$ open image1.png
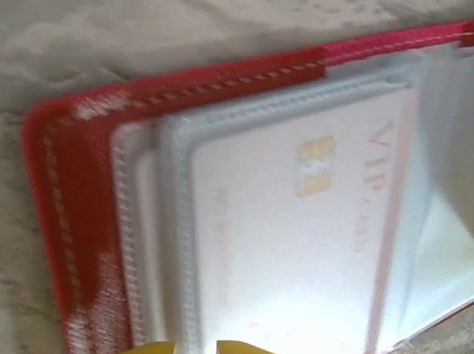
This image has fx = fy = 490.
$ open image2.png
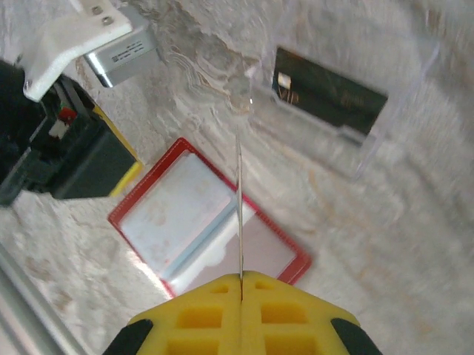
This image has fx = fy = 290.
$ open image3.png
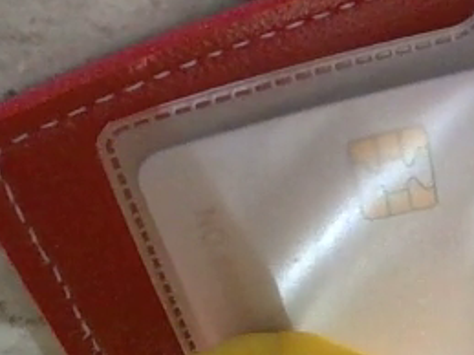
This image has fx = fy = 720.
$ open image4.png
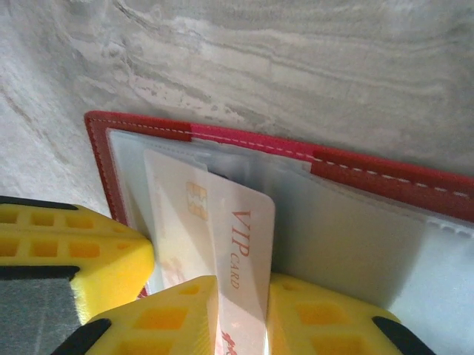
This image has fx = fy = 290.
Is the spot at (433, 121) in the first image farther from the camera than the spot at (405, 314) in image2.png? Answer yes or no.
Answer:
No.
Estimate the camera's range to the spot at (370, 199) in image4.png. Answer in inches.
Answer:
2.5 in.
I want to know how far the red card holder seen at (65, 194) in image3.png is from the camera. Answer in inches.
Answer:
3.0 in.
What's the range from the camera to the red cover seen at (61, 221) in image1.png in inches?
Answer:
3.2 in.
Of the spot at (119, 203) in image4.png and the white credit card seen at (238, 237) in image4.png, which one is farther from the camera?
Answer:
The spot at (119, 203) in image4.png.
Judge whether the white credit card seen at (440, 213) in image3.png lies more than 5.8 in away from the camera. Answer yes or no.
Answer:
No.
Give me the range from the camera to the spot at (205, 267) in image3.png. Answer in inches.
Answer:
3.3 in.
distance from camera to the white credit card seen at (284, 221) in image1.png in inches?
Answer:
4.1 in.
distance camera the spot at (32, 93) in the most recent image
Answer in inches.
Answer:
7.2 in.
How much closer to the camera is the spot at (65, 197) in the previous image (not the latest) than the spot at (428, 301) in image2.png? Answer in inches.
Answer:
4.8 in.
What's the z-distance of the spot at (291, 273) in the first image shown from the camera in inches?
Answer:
4.4 in.
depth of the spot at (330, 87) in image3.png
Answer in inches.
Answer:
3.1 in.
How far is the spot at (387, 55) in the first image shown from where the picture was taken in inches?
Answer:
4.3 in.
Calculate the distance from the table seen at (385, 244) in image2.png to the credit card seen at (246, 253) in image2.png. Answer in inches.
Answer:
4.2 in.
